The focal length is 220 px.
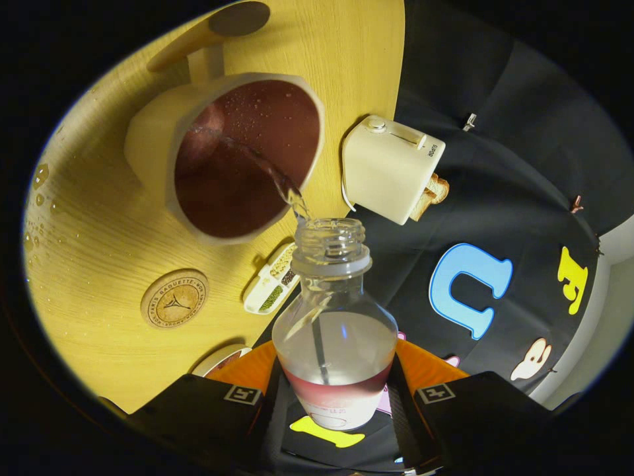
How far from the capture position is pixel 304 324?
0.09 metres

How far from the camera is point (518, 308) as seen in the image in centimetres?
47.0

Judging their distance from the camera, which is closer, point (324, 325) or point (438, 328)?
point (324, 325)

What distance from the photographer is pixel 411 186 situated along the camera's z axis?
307 millimetres

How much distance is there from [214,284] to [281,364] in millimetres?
199

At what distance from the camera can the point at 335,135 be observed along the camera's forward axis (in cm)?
31.3

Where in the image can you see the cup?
(236, 158)

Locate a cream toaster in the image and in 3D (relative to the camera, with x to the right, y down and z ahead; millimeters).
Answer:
(389, 169), at (110, -123, 306)

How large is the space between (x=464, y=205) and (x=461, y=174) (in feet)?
0.50

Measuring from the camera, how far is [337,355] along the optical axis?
0.255 feet

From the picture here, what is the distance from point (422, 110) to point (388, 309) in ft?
3.07

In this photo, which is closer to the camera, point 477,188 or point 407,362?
point 407,362

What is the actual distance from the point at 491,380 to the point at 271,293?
1.183ft

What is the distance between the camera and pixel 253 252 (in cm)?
31.0

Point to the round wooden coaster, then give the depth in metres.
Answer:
(174,299), 0.186 metres

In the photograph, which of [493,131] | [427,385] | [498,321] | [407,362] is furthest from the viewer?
[493,131]

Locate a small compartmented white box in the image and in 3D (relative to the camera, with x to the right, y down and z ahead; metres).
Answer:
[273,281], at (-0.076, 0.083, 0.356)

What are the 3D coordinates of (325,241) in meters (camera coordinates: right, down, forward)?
(0.003, 0.002, 0.083)

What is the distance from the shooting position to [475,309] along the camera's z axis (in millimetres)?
510

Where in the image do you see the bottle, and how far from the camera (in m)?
(335, 344), 0.079 m

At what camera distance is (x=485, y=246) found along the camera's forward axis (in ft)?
1.85

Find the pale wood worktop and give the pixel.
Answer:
(105, 225)

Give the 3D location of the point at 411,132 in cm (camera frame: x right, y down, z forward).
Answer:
(14.9, -20.3, 29.2)
